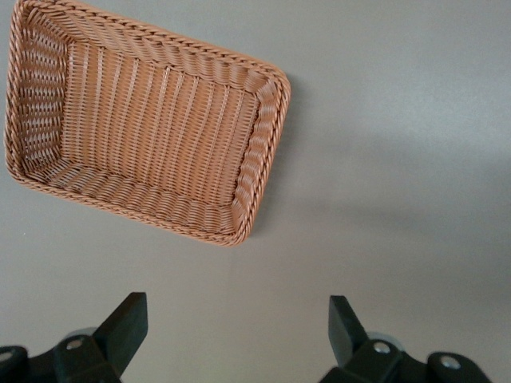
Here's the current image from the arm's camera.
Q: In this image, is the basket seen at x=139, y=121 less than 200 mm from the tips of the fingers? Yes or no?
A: No.
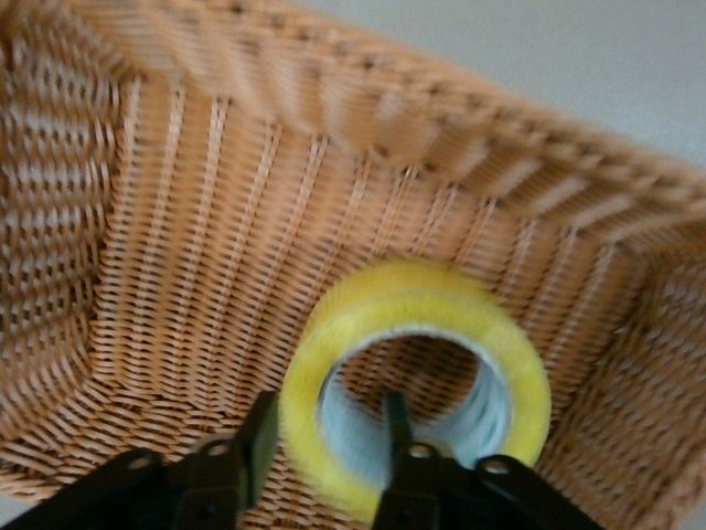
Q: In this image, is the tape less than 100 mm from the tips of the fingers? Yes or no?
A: Yes.
